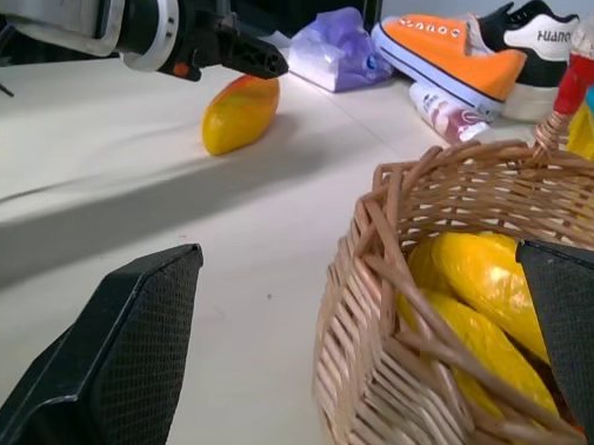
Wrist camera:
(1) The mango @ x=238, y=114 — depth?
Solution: Roughly 42.2 centimetres.
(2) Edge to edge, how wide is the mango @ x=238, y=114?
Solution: Around 5.6 centimetres, I'd say.
